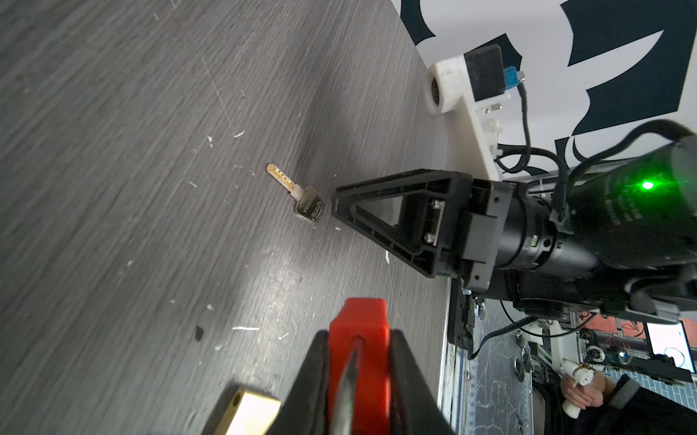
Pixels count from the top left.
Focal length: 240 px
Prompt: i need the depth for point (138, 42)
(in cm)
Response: 12.0 cm

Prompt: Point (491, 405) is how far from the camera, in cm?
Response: 42.0 cm

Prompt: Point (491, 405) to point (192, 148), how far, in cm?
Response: 55.5 cm

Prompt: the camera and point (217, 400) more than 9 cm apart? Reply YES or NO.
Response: YES

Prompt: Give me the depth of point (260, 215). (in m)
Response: 0.157 m

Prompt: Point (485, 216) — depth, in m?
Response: 0.140 m

